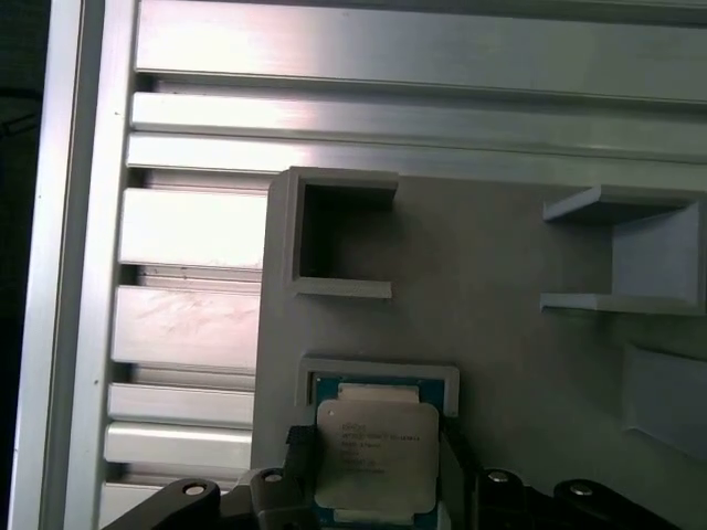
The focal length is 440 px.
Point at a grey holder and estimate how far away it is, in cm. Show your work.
Position in the image: (654, 226)
Edge pixels: (622, 311), (627, 188)
Apparent size = sqrt((627 - 622)^2 + (311 - 188)^2) = 123 px
True size ≈ 3.8 cm
Distance from the camera = focal length * true size / apparent size = 440 * 3.8 / 123 = 13.6 cm
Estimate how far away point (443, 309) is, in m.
0.169
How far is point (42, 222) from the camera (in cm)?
17.8
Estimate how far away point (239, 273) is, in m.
0.178
